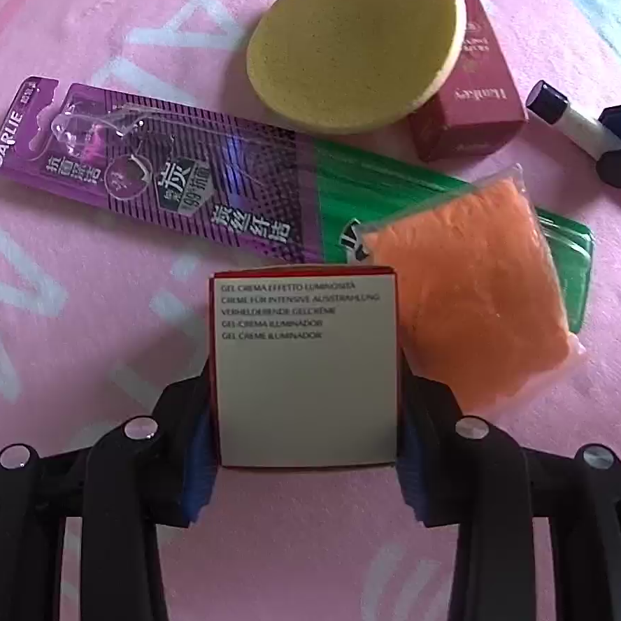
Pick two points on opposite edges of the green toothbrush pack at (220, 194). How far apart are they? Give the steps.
True size ≈ 4.0 cm
Edge pixels: (208, 239), (241, 118)
Size in pixels = √((241 − 208)² + (239 − 118)²) = 125 px
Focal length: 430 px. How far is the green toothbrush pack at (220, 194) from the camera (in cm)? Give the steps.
Depth = focal length × true size ÷ size in pixels = 430 × 4.0 ÷ 125 = 13.8 cm
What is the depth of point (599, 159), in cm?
13.7
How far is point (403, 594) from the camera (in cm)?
11.0
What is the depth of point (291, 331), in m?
0.085
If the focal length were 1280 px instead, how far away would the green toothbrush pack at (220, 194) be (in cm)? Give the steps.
Depth = focal length × true size ÷ size in pixels = 1280 × 4.0 ÷ 125 = 41.0 cm
